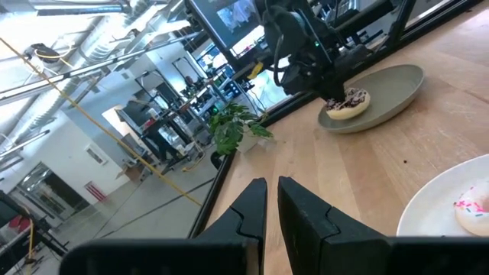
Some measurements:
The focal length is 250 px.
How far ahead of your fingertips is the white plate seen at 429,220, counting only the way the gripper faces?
About 9.1 cm.
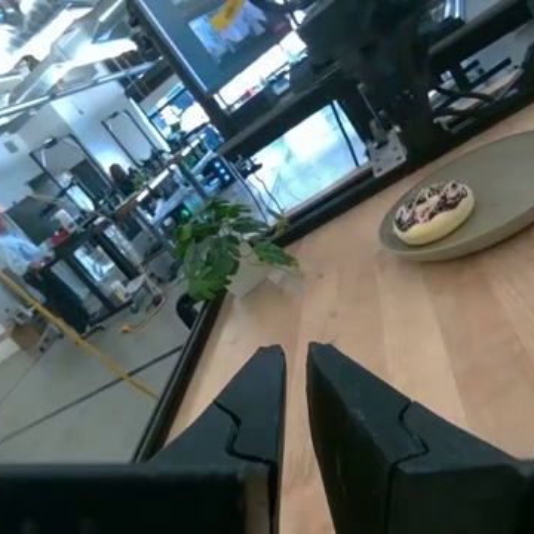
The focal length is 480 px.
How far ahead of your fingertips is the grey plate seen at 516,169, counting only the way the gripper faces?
About 37.0 cm.
